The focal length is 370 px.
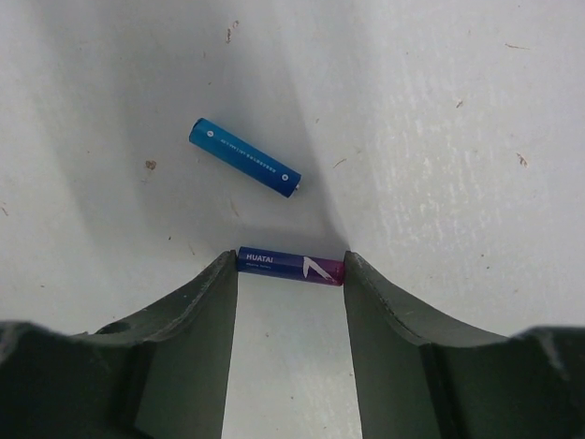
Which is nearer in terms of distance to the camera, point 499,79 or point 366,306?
point 366,306

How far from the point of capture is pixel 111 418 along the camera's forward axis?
54 mm

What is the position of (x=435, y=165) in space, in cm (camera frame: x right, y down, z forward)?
(5.6, -2.1, 14.3)

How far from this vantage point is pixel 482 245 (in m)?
0.151

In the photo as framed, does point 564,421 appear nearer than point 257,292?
Yes

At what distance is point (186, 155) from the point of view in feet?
0.471

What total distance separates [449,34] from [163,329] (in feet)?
0.444

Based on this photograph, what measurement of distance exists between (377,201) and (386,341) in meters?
0.075

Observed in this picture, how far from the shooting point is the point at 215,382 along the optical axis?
4.14 inches

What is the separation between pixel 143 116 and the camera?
5.50 inches

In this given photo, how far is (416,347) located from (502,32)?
0.414 ft

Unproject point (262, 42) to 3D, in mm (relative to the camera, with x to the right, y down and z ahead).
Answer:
(-11, -64, 133)

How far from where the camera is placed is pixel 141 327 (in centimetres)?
7.8

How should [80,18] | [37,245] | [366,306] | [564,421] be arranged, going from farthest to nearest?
1. [37,245]
2. [80,18]
3. [366,306]
4. [564,421]

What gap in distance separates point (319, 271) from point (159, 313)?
74 mm

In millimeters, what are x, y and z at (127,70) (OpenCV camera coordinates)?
(-61, -55, 136)

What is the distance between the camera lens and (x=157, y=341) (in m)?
0.065

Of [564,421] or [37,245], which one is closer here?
[564,421]

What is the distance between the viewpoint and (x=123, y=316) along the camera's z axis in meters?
0.162

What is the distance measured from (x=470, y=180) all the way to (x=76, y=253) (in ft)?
0.543

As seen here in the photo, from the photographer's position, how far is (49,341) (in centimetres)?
4.0

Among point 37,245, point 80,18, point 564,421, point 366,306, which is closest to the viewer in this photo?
point 564,421
